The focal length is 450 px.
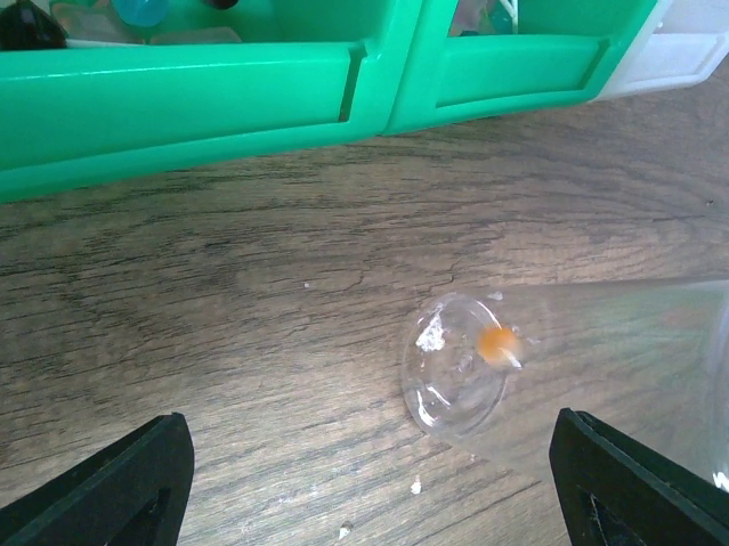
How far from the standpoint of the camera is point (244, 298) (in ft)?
0.473

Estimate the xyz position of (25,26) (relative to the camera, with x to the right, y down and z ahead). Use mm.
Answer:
(-80, -58, 107)

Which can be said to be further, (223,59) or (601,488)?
(223,59)

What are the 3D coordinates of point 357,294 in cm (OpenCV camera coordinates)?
(-0.3, 0.8, 16.6)

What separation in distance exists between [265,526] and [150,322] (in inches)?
2.95

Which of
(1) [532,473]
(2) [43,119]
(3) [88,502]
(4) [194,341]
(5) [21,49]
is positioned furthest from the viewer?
(1) [532,473]

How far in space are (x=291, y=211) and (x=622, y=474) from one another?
120mm

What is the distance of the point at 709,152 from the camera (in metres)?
0.332

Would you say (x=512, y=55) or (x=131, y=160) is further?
(x=512, y=55)

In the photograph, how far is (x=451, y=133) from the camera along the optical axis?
0.196 m

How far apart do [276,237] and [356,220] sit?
0.106ft

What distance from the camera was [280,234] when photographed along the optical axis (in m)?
0.152

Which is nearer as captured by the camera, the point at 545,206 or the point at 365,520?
the point at 365,520

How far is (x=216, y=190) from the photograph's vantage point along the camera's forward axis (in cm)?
14.2

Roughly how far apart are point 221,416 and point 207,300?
0.036 metres

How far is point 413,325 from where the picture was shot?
7.01 inches

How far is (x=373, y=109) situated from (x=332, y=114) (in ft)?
0.041

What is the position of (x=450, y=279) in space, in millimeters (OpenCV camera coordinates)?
(36, 3, 190)

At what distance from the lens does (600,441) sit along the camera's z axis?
0.075 m

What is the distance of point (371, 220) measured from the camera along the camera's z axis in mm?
171

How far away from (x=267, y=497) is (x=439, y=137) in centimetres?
15.4

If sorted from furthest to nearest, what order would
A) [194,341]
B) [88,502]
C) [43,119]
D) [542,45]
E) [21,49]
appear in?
[542,45], [194,341], [21,49], [43,119], [88,502]

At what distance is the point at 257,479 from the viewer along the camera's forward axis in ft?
0.466
